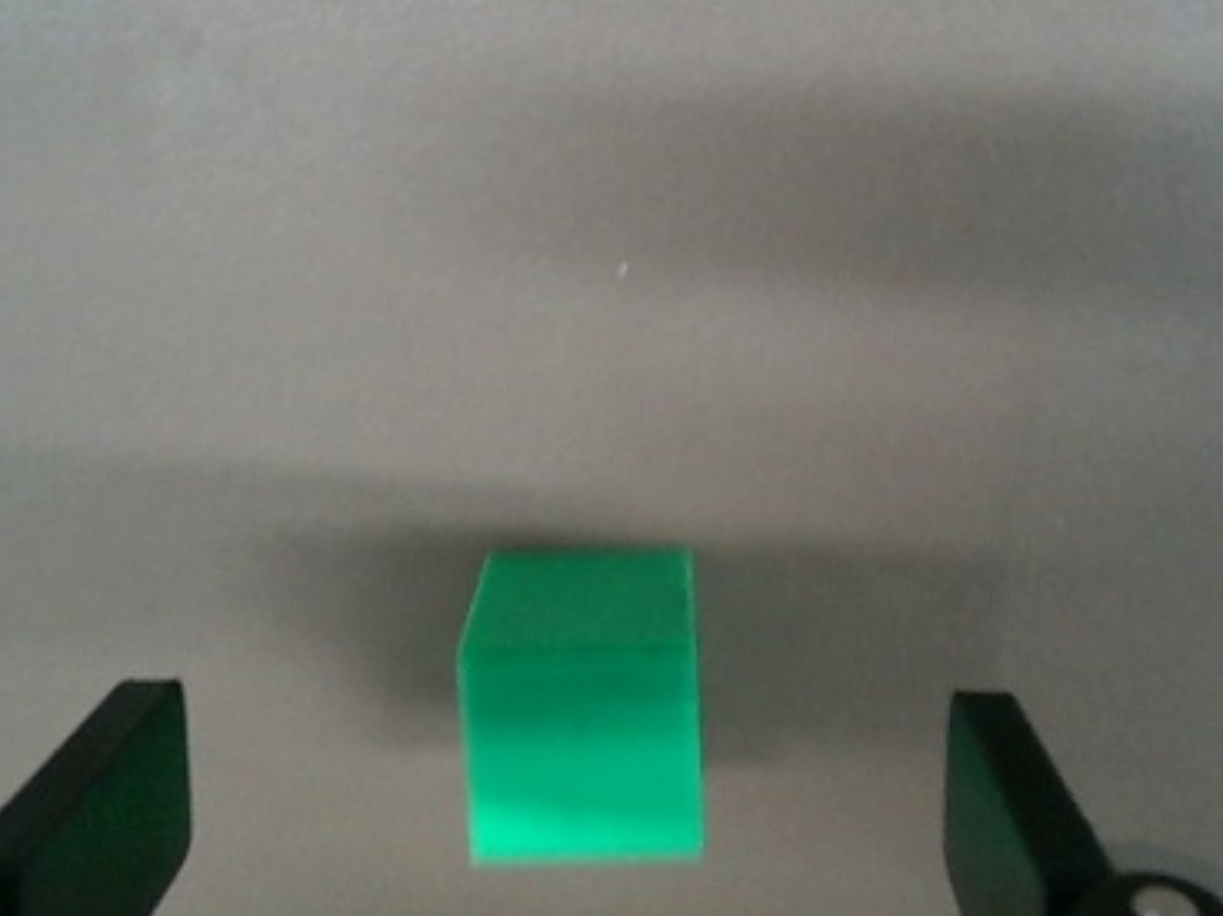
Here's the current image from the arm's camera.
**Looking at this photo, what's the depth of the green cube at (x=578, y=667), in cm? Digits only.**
17.2

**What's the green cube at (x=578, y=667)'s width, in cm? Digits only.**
3.2

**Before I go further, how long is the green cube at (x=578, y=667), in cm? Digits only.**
4.6

